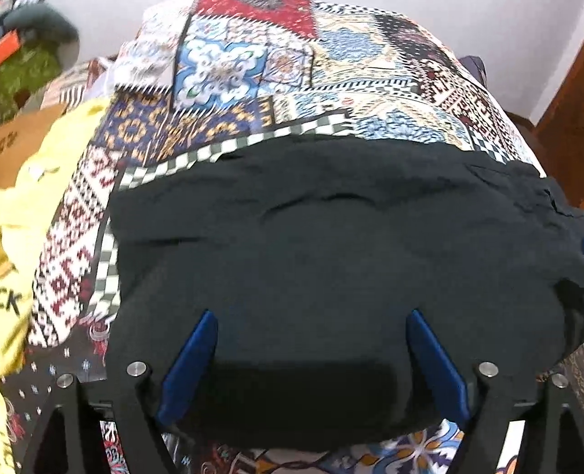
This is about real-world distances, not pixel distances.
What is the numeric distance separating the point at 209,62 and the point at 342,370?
1.323 feet

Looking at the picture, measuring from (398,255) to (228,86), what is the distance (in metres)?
0.366

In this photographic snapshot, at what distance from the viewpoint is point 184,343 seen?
8.3 centimetres

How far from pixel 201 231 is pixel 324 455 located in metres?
0.138

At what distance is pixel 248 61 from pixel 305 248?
35.5 centimetres

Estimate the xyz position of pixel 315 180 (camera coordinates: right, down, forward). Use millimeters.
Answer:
(12, -30, 147)

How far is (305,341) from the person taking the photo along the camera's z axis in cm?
10.5

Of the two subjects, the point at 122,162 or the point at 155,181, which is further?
the point at 122,162

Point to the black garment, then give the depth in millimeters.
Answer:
(332,241), 133 millimeters

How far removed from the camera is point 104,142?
0.976 feet

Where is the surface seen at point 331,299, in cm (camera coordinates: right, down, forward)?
(1.6, 2.6, 11.6)

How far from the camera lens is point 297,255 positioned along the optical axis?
13.1cm

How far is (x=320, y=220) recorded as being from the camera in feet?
0.461

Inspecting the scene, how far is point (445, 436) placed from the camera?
0.115 meters

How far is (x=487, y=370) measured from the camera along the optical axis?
61 mm

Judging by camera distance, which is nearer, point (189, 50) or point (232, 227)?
point (232, 227)

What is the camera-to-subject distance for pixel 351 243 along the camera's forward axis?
132 mm

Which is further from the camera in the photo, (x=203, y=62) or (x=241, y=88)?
(x=241, y=88)
